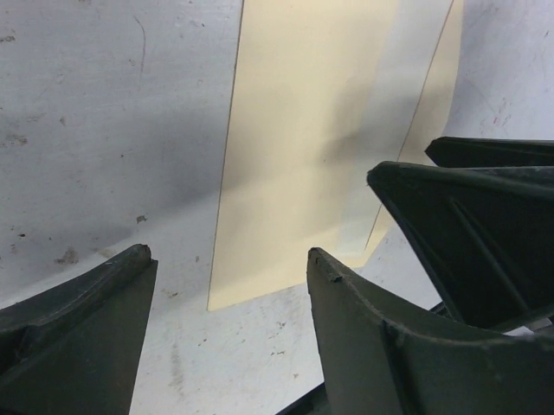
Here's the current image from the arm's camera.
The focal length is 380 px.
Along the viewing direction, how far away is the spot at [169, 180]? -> Approximately 158 mm.
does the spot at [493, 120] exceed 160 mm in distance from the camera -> Yes.
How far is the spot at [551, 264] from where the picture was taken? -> About 141 mm.
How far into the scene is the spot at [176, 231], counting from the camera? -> Somewhere near 172 mm.
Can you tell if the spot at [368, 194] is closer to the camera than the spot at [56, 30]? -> No.
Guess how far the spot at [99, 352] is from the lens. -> That's 91 mm.
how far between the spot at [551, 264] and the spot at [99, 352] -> Somewhere around 152 mm.
